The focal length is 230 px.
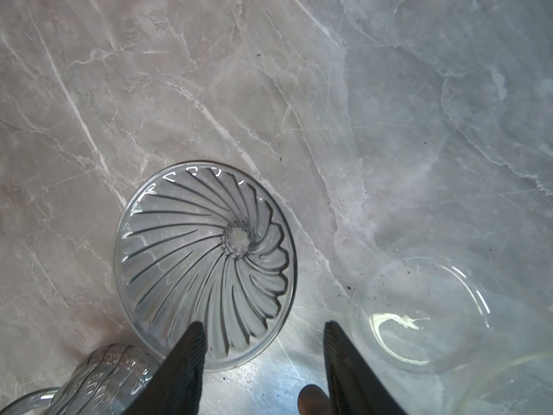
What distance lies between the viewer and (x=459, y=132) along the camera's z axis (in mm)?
187

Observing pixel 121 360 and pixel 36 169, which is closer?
pixel 121 360

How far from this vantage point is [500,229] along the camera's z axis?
184mm

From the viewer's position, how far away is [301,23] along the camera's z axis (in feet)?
0.663

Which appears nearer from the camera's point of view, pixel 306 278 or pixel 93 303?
pixel 306 278

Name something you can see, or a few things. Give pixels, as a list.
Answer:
- clear ribbed dripper (206, 262)
- clear glass vessel (421, 309)

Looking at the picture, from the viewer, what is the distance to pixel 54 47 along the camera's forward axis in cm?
23.8

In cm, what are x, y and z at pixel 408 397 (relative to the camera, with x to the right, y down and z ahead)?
(10.5, 14.3, 19.5)

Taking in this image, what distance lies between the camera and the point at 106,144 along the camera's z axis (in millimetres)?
231

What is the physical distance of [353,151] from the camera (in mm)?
198

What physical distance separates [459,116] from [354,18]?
0.374 feet

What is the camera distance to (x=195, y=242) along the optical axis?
8.57 inches

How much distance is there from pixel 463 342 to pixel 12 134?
1.568ft

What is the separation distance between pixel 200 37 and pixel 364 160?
186 millimetres

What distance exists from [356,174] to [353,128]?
0.036 metres

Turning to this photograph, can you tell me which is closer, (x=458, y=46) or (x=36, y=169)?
(x=458, y=46)

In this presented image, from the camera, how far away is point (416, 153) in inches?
7.52

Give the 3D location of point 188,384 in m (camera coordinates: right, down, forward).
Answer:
(-0.029, 0.054, 0.076)
